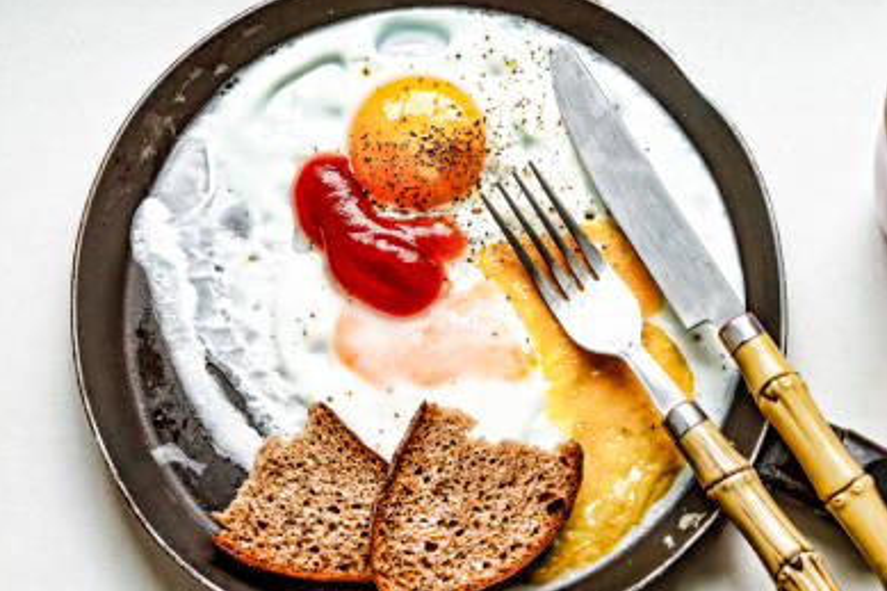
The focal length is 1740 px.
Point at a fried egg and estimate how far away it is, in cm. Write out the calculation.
Location: (484, 309)
Edge pixels: (183, 135), (721, 414)
Span in the image = √((721 − 183)² + (414 − 135)²) = 606 px
Physical span ≈ 20.6 cm
Depth = focal length × physical span / span in the image = 1740 × 20.6 / 606 = 59.1 cm
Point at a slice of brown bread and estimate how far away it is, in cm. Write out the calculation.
Location: (464, 509)
Edge pixels: (375, 571), (568, 441)
Span in the image = √((568 − 375)² + (571 − 441)²) = 233 px
Physical span ≈ 7.7 cm
Depth = focal length × physical span / span in the image = 1740 × 7.7 / 233 = 57.5 cm
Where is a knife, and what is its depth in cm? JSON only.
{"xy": [735, 329], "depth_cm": 57.1}
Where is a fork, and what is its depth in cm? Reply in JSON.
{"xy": [687, 421], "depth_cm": 56.2}
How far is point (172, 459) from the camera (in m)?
0.58
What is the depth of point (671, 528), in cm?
57.8
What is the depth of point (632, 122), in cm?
60.2
